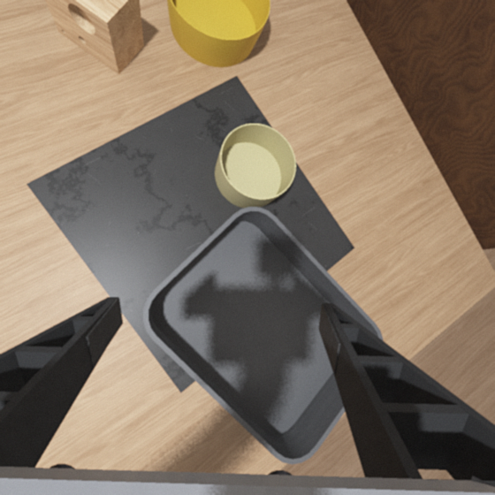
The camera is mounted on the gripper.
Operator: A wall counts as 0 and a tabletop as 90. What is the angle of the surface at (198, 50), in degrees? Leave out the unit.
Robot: 6
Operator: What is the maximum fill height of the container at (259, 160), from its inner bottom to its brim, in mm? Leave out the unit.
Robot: 49
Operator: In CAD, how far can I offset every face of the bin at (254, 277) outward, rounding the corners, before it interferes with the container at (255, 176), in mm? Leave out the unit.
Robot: 13
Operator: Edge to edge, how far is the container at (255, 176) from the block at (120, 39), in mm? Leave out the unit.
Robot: 173
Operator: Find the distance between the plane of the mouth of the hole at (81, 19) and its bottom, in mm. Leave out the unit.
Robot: 12
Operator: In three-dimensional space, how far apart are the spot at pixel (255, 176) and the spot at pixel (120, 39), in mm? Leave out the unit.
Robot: 238
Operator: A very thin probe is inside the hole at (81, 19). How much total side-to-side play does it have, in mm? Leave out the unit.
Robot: 34
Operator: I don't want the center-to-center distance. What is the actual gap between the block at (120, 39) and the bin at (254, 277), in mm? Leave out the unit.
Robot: 252
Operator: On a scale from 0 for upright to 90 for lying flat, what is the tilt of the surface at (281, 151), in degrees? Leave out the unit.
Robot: 1
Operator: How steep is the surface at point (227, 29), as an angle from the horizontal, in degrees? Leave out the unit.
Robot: 0
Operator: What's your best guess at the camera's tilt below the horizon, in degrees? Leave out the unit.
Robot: 74
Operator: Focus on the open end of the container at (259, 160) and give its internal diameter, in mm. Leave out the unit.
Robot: 100
